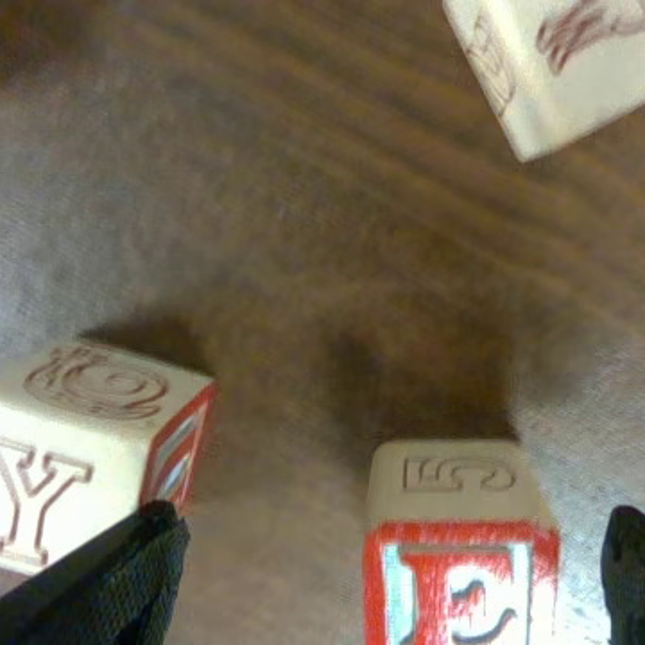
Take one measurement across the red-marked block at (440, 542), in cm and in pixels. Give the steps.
True size: about 2.9 cm
Opposite edges: (366, 542), (558, 542)
Apparent size = 558 - 366 = 192 px
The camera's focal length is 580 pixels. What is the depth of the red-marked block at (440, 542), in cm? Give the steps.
Depth = focal length * true size / apparent size = 580 * 2.9 / 192 = 8.8 cm
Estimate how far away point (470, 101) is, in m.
0.104
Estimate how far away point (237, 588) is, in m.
0.126
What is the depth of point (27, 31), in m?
0.104
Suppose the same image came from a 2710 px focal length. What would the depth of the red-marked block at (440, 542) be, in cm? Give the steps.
Depth = focal length * true size / apparent size = 2710 * 2.9 / 192 = 40.9 cm
